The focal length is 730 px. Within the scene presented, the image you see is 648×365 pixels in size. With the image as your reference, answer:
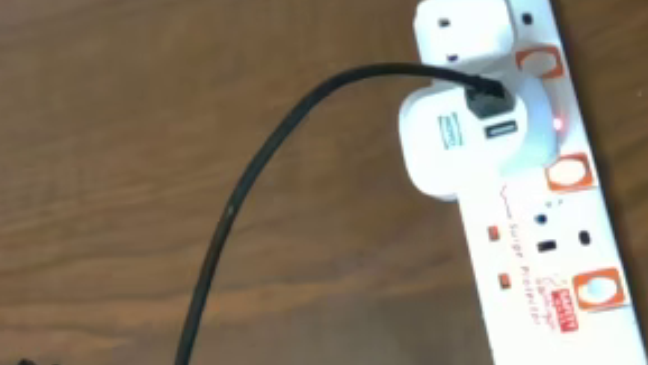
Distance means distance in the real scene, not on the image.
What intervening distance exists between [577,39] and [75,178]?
0.303m

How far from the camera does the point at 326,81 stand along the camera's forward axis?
40.1 cm

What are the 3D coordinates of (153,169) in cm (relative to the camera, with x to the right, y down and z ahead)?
(-9.8, -0.8, 43.6)

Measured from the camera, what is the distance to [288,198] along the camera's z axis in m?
0.403

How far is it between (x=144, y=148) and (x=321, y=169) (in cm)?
11.3

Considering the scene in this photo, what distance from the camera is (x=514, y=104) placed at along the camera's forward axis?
1.002ft

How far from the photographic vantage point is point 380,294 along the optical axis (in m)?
0.376

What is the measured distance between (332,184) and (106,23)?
0.187 m

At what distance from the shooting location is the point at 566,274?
32.2 cm

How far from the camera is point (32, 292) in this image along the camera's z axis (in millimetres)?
452

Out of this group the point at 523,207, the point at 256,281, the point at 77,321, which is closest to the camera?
the point at 523,207

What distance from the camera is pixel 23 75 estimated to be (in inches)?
18.97

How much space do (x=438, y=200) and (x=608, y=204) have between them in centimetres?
8.4

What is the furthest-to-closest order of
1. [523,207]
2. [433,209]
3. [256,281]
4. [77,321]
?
[77,321] → [256,281] → [433,209] → [523,207]

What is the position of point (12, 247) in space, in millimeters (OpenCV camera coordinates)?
(-187, 39, 463)

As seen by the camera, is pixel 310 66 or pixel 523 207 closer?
pixel 523 207

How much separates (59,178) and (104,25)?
0.323 ft

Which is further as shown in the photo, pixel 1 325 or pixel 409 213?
pixel 1 325

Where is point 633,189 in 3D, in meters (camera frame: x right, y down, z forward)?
(0.151, 0.003, 0.342)

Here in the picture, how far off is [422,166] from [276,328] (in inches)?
5.10

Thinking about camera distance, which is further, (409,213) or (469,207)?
(409,213)

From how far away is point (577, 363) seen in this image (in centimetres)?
31.5

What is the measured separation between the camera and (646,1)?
35.1 cm
